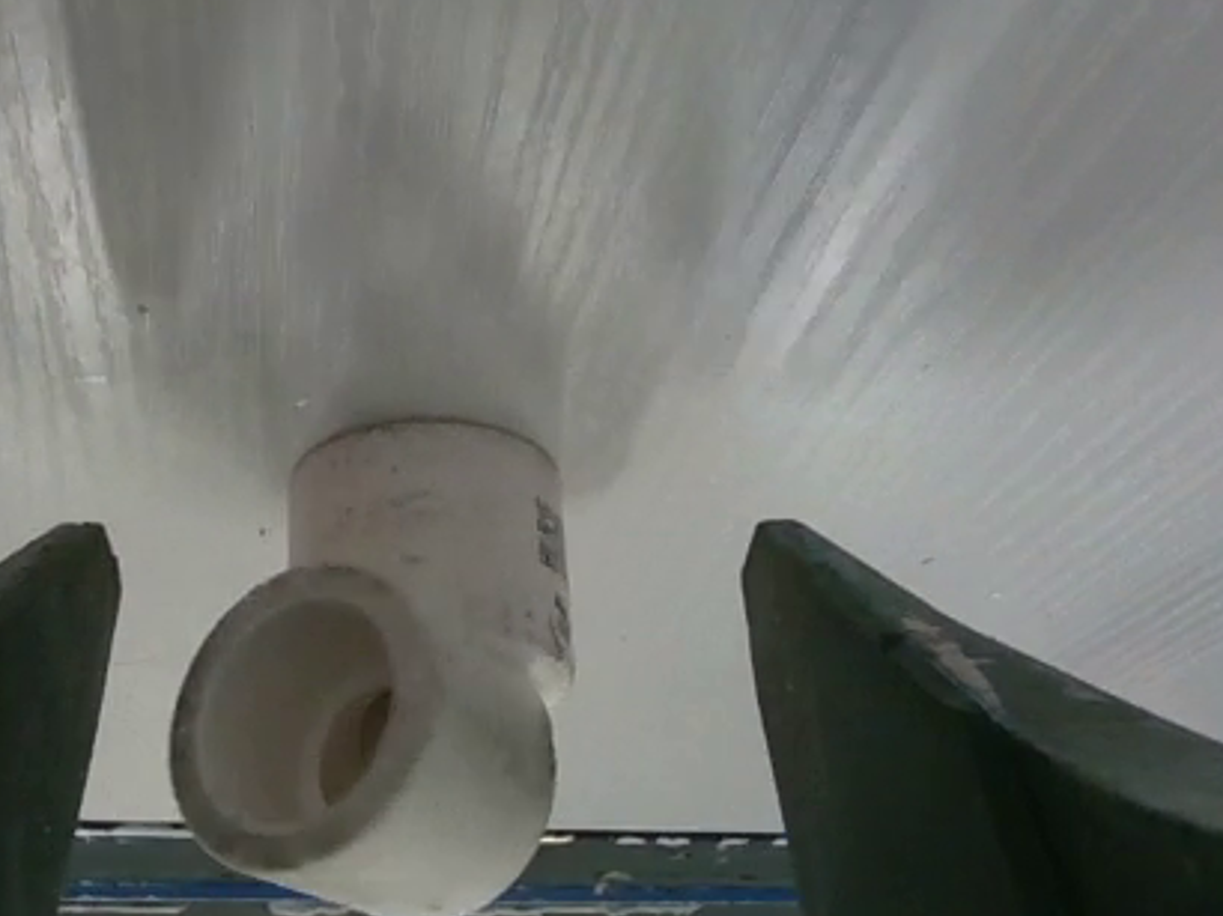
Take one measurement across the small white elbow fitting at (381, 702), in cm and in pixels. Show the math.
Actual size ~ 5.8 cm
Edges: (318, 895), (473, 428)
Size in the image = sqrt((473 - 318)**2 + (895 - 428)**2) = 492 px
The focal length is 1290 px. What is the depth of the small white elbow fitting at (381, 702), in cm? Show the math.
Depth = focal length * actual size / size in the image = 1290 * 5.8 / 492 = 15.2 cm
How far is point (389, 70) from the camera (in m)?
0.112
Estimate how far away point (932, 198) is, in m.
0.127
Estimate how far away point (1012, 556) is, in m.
0.200
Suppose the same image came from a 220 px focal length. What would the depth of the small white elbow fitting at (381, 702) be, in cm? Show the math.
Depth = focal length * actual size / size in the image = 220 * 5.8 / 492 = 2.6 cm
